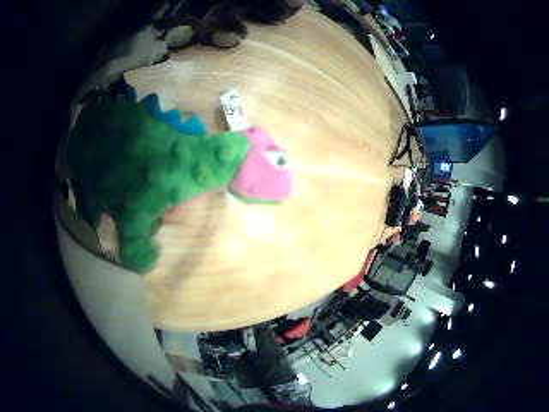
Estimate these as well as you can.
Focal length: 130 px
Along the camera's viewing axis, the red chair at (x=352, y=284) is 100.7 centimetres out.
